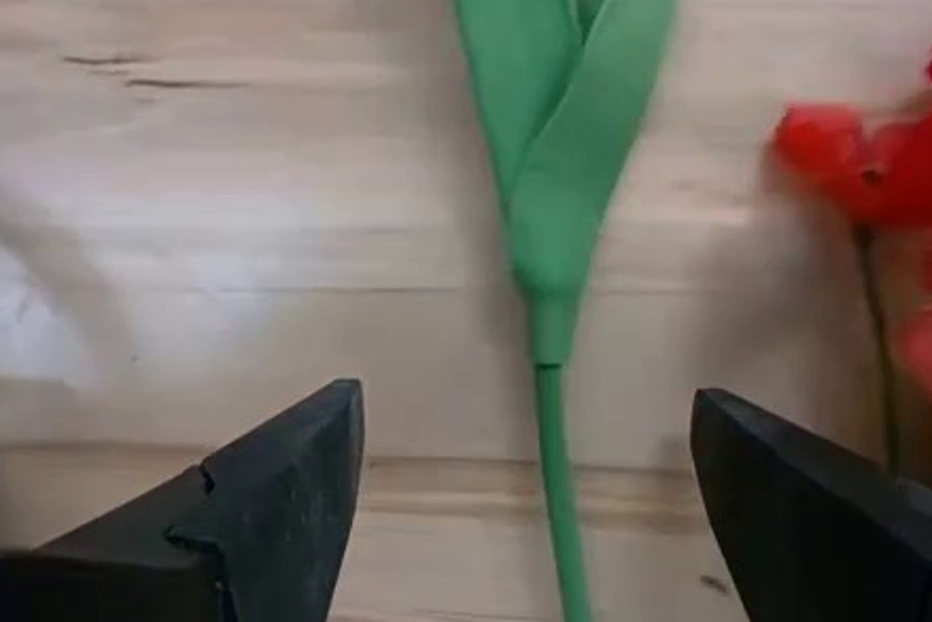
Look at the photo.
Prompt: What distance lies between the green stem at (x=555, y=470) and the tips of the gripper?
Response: 0.9 centimeters.

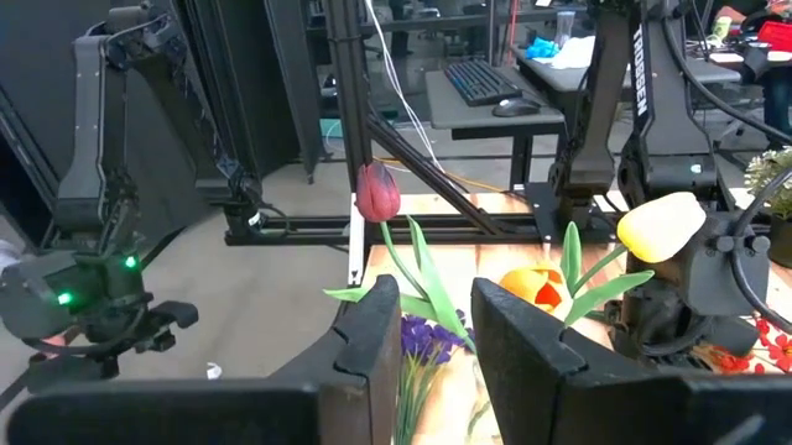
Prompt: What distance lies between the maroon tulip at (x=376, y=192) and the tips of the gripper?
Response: 19.7 centimeters.

